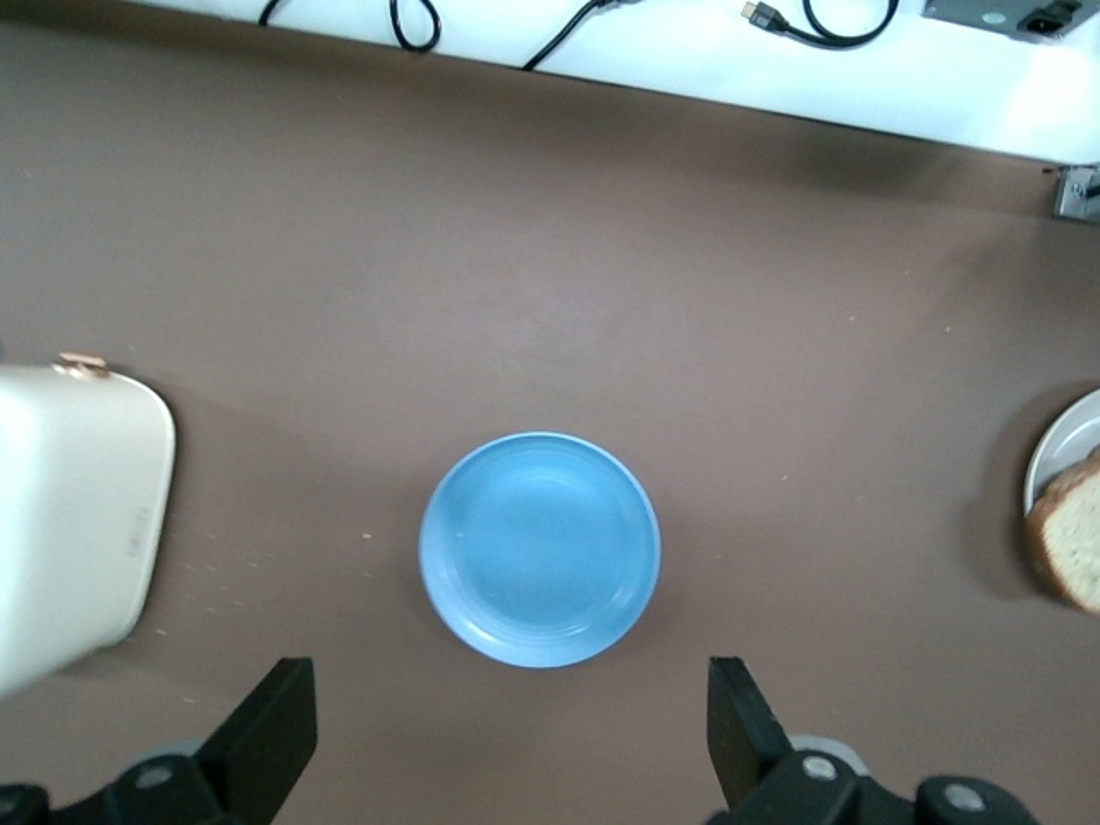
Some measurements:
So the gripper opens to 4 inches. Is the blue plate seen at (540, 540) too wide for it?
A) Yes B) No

A

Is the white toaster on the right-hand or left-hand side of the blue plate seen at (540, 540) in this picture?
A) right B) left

B

